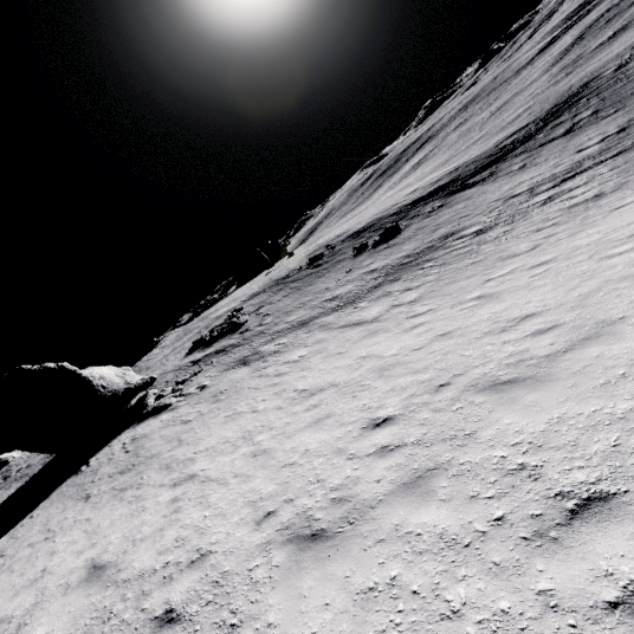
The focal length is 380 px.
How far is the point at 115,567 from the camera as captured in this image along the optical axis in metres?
7.54

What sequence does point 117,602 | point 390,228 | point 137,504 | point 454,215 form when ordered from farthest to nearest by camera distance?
point 390,228 → point 454,215 → point 137,504 → point 117,602

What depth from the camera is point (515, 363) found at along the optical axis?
728cm

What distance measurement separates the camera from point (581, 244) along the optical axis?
466 inches

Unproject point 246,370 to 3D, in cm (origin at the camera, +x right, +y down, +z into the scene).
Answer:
(-343, 264, 1817)

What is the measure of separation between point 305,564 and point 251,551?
4.17ft

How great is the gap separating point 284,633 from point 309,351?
40.7 ft

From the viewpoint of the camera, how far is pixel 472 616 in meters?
3.33

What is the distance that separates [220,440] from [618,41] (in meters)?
50.7

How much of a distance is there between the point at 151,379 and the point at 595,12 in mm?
84692

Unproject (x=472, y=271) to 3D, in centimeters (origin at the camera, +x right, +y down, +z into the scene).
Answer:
(631, -182, 1572)

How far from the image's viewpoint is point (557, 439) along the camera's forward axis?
4.86m

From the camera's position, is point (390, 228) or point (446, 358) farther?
point (390, 228)

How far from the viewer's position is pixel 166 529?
26.2 ft

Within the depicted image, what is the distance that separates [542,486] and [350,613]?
254cm

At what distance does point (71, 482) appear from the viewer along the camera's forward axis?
49.6 feet

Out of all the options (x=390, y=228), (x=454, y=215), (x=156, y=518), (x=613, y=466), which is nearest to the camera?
(x=613, y=466)

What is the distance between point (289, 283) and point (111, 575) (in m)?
28.8

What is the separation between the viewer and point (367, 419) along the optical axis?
8.14 metres

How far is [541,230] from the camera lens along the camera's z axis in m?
16.1

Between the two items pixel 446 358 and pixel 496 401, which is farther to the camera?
pixel 446 358

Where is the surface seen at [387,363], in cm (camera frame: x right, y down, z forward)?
(200, 135, 1083)

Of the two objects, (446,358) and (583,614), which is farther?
(446,358)
